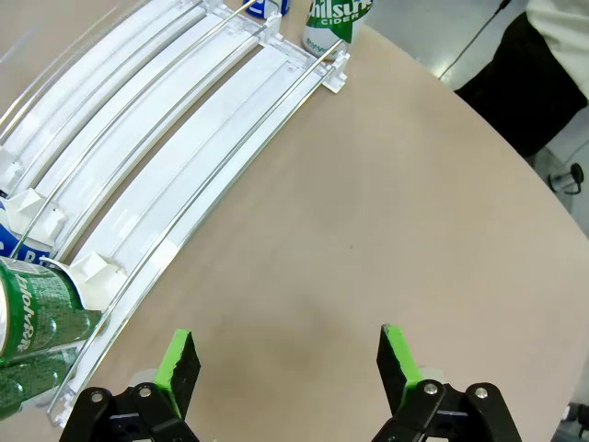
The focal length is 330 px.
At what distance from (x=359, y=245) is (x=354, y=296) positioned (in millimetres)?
41

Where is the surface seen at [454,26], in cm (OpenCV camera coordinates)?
(95.5, -122.0, 159.1)

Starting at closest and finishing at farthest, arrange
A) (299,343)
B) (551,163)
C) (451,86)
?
(299,343)
(551,163)
(451,86)

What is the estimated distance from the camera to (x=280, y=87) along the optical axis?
0.279 metres

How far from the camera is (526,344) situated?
0.921ft

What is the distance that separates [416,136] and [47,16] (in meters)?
0.457

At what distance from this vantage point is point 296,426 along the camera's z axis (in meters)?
0.232

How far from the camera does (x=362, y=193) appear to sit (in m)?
0.278

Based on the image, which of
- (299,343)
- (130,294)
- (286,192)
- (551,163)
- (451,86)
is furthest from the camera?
(451,86)

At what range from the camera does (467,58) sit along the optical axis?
1.544 meters

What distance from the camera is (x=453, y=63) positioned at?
59.12 inches

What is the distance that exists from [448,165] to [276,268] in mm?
193

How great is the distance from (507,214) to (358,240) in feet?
0.581

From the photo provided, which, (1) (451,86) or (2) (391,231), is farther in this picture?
(1) (451,86)

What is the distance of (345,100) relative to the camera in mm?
293

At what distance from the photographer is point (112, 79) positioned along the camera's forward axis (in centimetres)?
25.5

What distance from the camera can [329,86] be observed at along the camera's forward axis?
0.954 ft

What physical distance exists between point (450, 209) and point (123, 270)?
28.5 cm

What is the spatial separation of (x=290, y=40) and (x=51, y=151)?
25.0 centimetres

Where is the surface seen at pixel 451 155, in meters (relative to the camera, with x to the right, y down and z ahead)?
(0.155, -0.074, 0.303)

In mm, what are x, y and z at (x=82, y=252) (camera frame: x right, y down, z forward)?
(-165, 18, 223)

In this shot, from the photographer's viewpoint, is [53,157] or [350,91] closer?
[53,157]

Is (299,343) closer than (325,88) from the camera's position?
Yes
